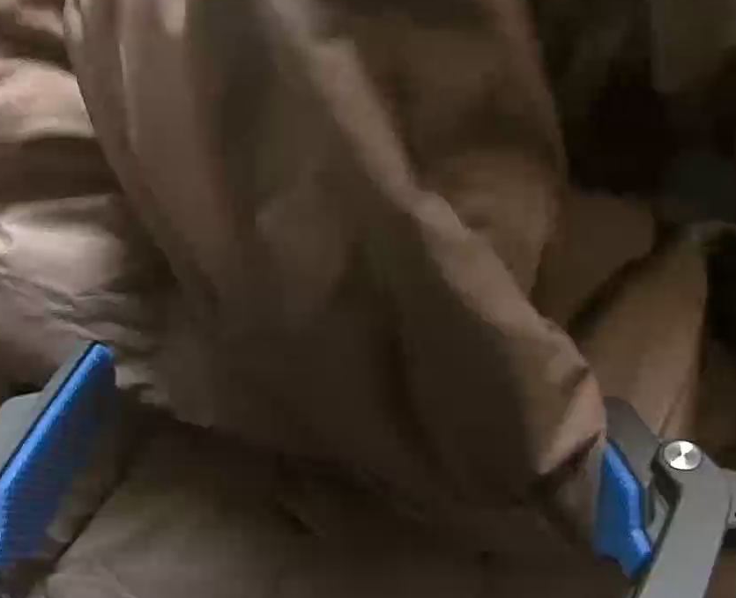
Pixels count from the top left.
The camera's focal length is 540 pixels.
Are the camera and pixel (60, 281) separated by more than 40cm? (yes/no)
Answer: No
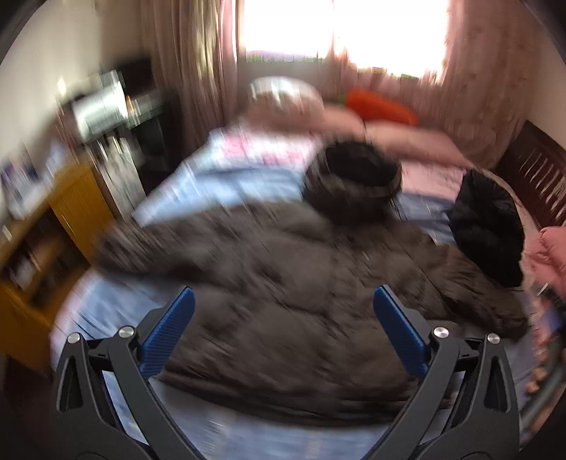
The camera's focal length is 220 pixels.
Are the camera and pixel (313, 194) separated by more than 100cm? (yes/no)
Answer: No
